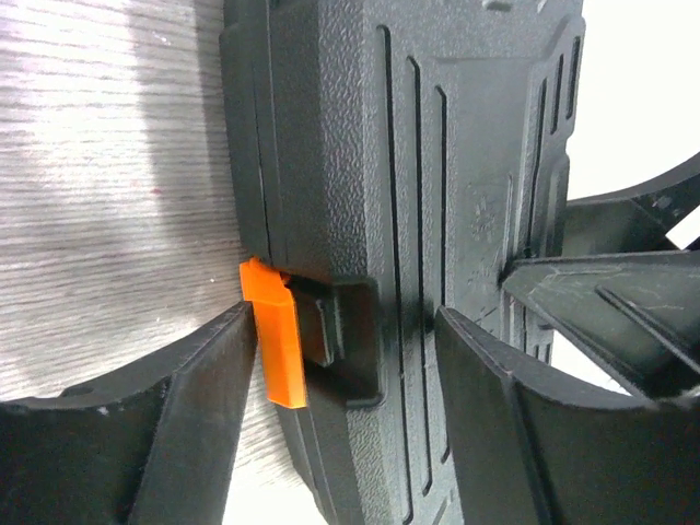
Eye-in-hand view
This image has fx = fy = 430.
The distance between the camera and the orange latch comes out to one hundred thirty-nine millimetres.
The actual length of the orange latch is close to forty-nine millimetres.
